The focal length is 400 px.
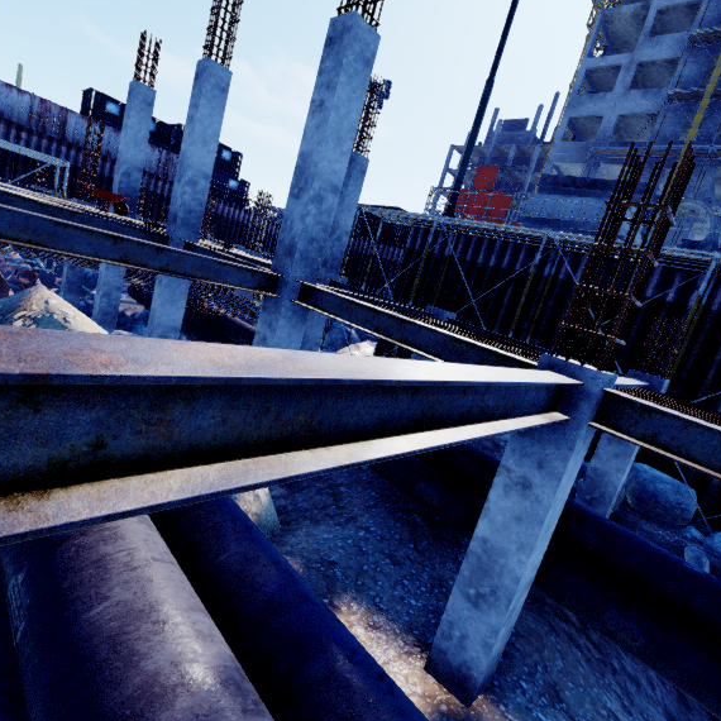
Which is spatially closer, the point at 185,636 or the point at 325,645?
the point at 185,636

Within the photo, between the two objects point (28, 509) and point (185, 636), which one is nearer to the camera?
point (28, 509)

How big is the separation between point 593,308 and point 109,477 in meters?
13.8

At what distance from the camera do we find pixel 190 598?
2.73 m

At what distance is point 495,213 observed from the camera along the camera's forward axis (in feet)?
207

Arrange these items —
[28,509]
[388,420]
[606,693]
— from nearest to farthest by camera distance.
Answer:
[28,509], [388,420], [606,693]

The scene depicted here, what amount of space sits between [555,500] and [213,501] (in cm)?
342

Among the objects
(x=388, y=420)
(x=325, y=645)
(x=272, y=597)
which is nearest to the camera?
(x=388, y=420)

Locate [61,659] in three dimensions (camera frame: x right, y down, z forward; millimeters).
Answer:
(-1629, 1634, 2275)

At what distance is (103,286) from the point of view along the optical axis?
45.7ft

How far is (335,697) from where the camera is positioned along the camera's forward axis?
102 inches

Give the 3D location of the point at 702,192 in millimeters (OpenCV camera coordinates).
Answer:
(25070, -12266, 28725)

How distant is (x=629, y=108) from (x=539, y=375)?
40927 mm

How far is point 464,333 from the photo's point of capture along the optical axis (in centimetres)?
821

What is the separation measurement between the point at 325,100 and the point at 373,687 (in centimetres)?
743

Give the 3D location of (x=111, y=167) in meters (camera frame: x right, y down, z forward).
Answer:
(-17.53, -13.68, 29.23)

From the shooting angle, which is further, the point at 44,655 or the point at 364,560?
the point at 364,560

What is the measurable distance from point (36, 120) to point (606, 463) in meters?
37.6

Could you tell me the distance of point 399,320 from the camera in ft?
18.5

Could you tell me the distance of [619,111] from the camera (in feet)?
107

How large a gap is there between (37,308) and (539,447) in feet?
24.3

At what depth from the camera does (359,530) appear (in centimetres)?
726

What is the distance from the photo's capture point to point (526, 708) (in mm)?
4632
